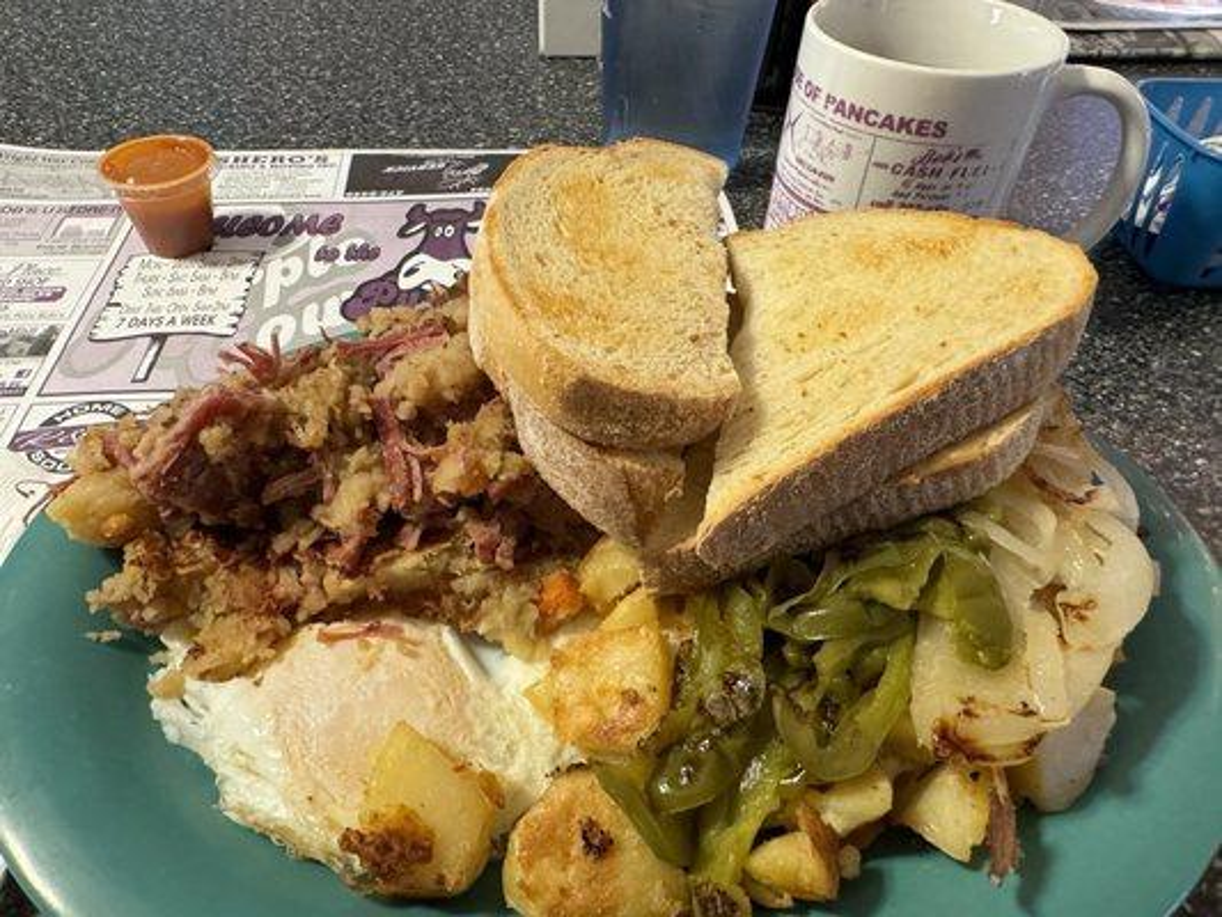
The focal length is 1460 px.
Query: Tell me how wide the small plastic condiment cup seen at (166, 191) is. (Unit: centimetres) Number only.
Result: 4.8
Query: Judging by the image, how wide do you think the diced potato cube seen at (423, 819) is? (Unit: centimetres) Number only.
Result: 3.0
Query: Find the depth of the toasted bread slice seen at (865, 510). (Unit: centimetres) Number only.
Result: 35.1
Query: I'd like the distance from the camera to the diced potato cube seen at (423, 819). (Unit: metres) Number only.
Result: 0.322
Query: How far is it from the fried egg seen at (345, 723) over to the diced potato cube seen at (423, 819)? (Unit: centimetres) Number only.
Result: 3.6
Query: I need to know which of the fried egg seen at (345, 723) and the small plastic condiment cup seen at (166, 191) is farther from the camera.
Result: small plastic condiment cup
